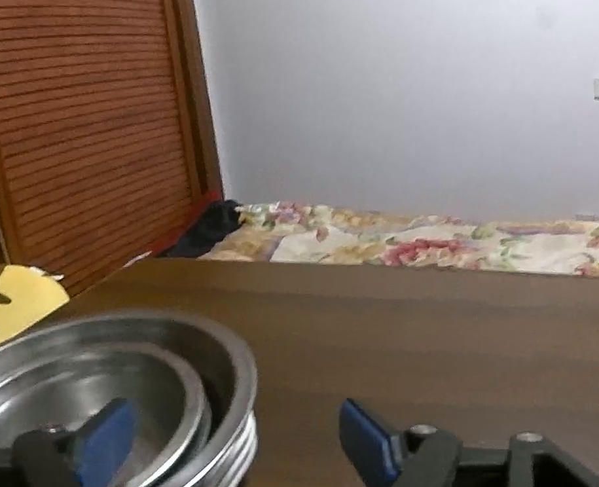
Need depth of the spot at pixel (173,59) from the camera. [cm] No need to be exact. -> 133 centimetres from the camera.
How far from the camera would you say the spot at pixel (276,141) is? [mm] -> The camera is 2340 millimetres from the spot at pixel (276,141).
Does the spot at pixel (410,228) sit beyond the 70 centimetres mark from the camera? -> Yes
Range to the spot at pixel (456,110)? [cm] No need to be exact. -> Its depth is about 198 centimetres.
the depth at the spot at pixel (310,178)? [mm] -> Estimated at 2336 millimetres.
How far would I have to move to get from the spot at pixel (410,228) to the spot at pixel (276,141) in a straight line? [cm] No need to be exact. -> ~111 centimetres
